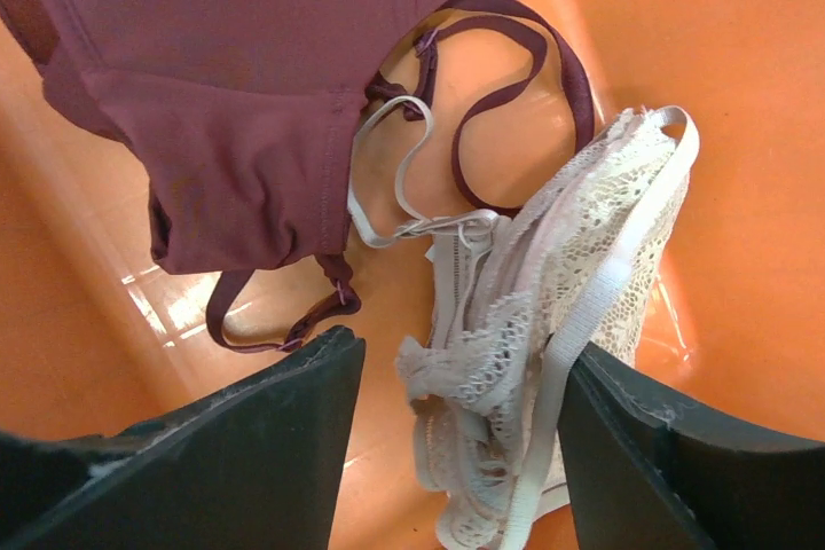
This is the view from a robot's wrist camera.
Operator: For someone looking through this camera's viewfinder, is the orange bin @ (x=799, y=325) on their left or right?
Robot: right
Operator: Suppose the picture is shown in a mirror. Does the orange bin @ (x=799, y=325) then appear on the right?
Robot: no
